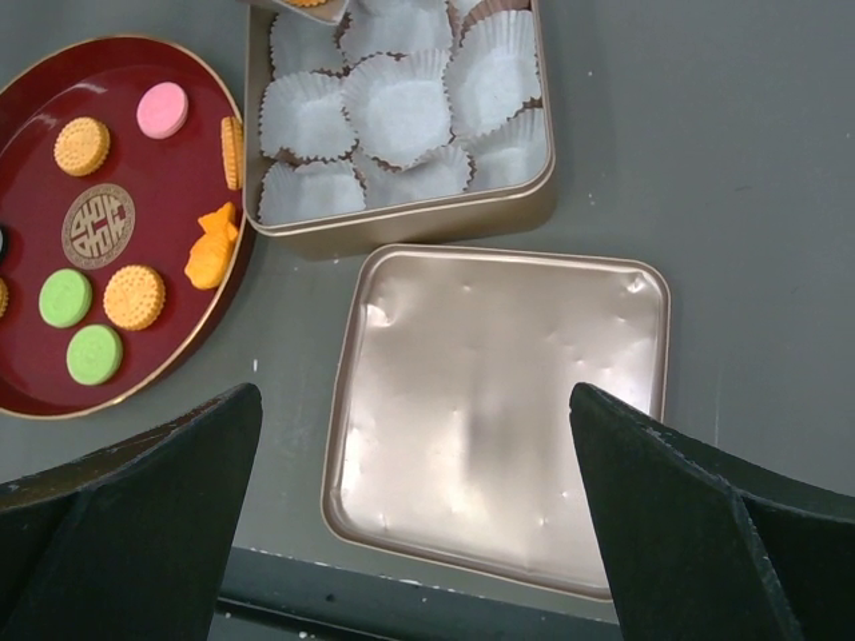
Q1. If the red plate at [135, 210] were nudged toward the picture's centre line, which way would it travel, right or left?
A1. right

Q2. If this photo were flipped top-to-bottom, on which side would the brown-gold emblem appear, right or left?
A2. left

